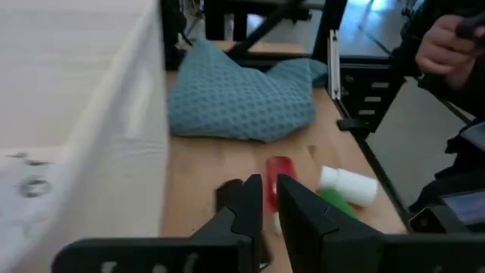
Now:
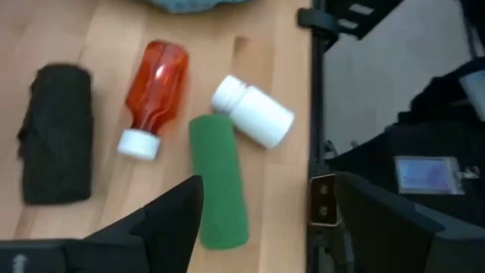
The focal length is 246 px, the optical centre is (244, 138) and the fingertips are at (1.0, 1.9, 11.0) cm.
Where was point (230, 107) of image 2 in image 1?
[334, 184]
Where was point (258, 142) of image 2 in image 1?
[359, 203]
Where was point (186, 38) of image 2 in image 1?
[281, 153]
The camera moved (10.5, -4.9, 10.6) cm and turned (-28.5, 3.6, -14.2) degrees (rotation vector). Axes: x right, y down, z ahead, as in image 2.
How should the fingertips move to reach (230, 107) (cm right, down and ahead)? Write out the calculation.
Same point in image 1: (334, 184)
Lens distortion: small
Without the rotation = (334, 184) rotated by (28.5, -3.6, 14.2) degrees = (319, 79)
Disparity in x = 319 - 230 = 89 px
Pixels from centre = 319 - 244 = 75 px
Depth = (focal length * move right - pixels from centre * move ahead) / disparity = (246 * 10.5 - 75 * 10.6) / 89 = (2583 - 795) / 89 = 1788 / 89 = 20.1 cm
Right of the camera = (x - centre x) * depth / focal length = (230 - 244) * 20.1 / 246 = -1.1 cm
Down from the camera = (y - centre y) * depth / focal length = (107 - 138) * 20.1 / 246 = -2.5 cm
Offset = (right, down, depth) - fingertips = (-1.1, -2.5, 20.1) - (1.0, 1.9, 11.0) = (-2.1, -4.4, 9.1) cm
Between the fingers? no
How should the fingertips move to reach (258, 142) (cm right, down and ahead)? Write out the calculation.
Same point in image 1: (359, 203)
Lens distortion: small
Without the rotation = (359, 203) rotated by (28.5, -3.6, 14.2) degrees = (334, 103)
Disparity in x = 334 - 258 = 76 px
Pixels from centre = 334 - 244 = 90 px
Depth = (focal length * move right - pixels from centre * move ahead) / disparity = (246 * 10.5 - 90 * 10.6) / 76 = (2583 - 954) / 76 = 1629 / 76 = 21.4 cm
Right of the camera = (x - centre x) * depth / focal length = (258 - 244) * 21.4 / 246 = 1.2 cm
Down from the camera = (y - centre y) * depth / focal length = (142 - 138) * 21.4 / 246 = 0.3 cm
Offset = (right, down, depth) - fingertips = (1.2, 0.3, 21.4) - (1.0, 1.9, 11.0) = (0.2, -1.6, 10.4) cm
Between the fingers? no
